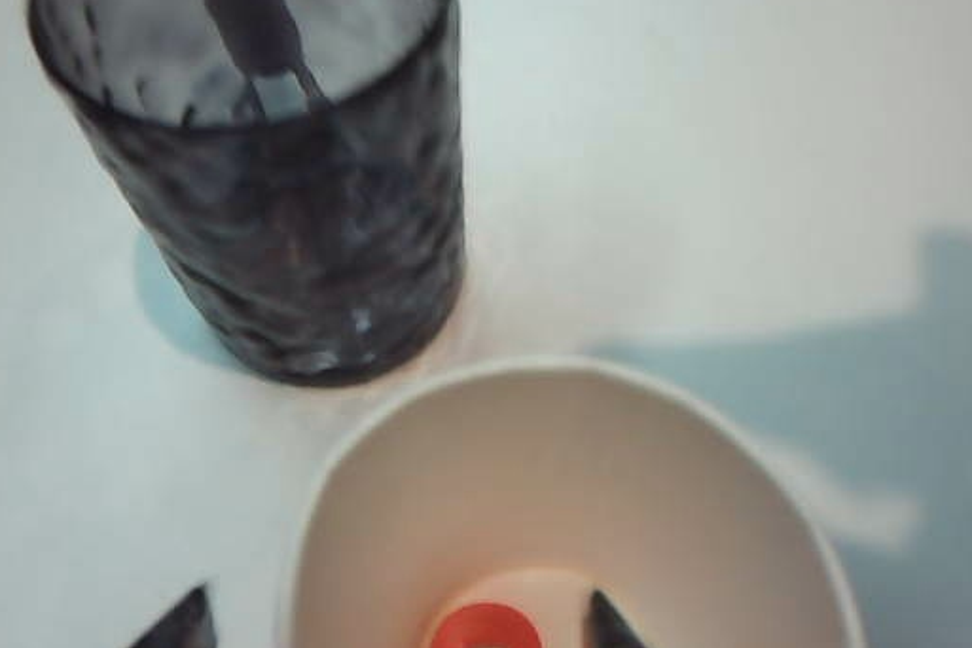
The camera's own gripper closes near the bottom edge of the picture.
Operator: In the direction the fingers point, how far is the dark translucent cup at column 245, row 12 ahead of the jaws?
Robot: 5.8 in in the pointing direction.
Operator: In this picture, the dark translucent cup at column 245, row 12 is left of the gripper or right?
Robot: left
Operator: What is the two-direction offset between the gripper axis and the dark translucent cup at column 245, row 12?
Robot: It's 1.9 in left and 1.4 in up.
